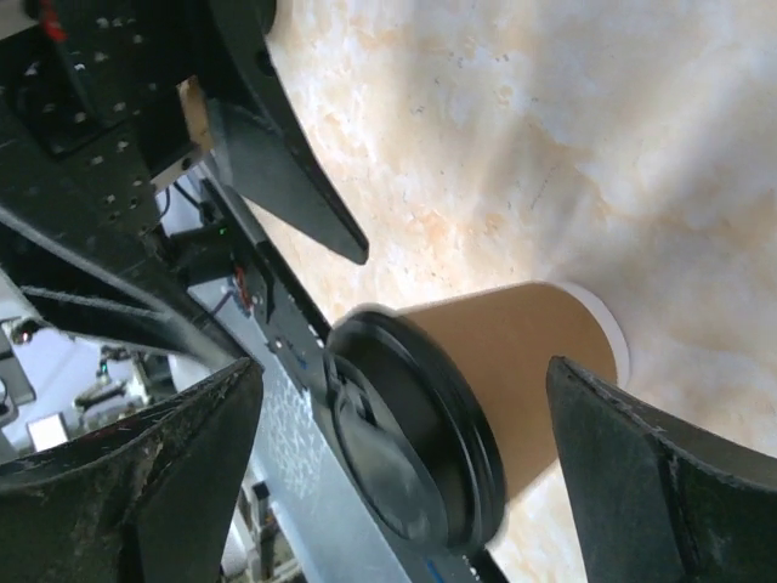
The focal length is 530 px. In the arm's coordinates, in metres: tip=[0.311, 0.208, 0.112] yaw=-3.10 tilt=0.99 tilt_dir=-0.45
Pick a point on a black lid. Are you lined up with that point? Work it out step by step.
Black lid: pixel (408, 434)
Where the gripper would land, going straight down: (420, 360)
Gap right in the picture ~ 0.010 m, ignoring height (the point only appears left of the landing spot because of the viewpoint)
Gap up in the picture ~ -0.014 m
Picture right, in the arm's axes = (cos(yaw), sin(yaw)) = (cos(-3.10), sin(-3.10)) = (-0.999, -0.042)
Picture up, in the arm's axes = (-sin(yaw), cos(yaw)) = (0.042, -0.999)
Move = gap right * picture right + gap up * picture up = 0.010 * (-0.999, -0.042) + (-0.014) * (0.042, -0.999) = (-0.011, 0.014) m
Target = tip + move = (0.311, 0.208) + (-0.011, 0.014) = (0.300, 0.222) m
Length of the move = sqrt((-0.011)**2 + 0.014**2) = 0.018 m
Lined up (within 0.02 m)? 0.018 < 0.02, so yes
